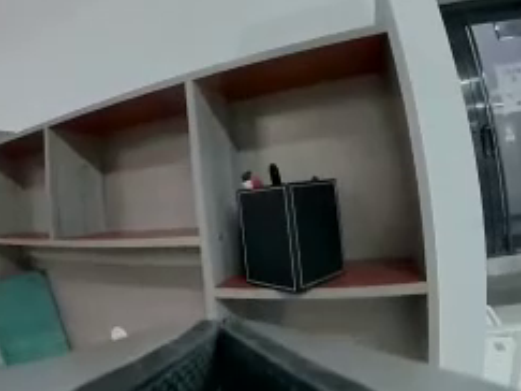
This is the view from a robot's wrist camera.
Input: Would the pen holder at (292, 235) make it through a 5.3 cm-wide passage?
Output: no
